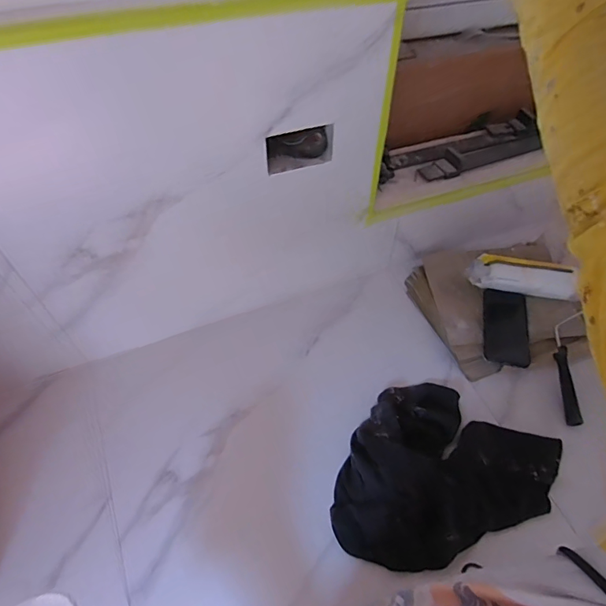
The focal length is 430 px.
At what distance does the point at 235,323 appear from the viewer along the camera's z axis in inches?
35.34

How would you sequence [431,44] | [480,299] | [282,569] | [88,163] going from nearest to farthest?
[282,569] → [88,163] → [480,299] → [431,44]

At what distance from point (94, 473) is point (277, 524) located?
0.989 ft

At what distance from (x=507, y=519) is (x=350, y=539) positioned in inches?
9.48

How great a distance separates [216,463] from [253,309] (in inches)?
13.29

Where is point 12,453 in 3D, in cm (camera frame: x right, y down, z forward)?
(-45.3, 23.8, 69.8)

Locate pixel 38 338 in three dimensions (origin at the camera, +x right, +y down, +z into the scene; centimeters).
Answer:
(-41.6, 5.9, 71.3)

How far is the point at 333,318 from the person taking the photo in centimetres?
91.1

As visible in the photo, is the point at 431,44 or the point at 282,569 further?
the point at 431,44

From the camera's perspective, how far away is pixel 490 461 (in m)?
0.650

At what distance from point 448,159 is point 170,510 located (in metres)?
0.819

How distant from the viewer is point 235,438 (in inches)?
27.33

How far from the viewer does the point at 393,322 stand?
88.9 centimetres

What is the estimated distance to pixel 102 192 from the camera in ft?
2.364

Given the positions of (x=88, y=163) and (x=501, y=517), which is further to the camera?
(x=88, y=163)

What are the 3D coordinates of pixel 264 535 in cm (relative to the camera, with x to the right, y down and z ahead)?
(-5.5, 33.5, 60.6)

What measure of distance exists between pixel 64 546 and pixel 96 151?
1.886 feet

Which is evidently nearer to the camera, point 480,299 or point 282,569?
point 282,569

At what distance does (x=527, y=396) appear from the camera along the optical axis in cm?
73.7

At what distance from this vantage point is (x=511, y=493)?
0.630m

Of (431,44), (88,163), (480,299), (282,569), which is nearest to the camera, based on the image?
(282,569)

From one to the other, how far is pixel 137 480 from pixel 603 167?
2.348ft

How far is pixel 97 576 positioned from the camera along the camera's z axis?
58.6cm
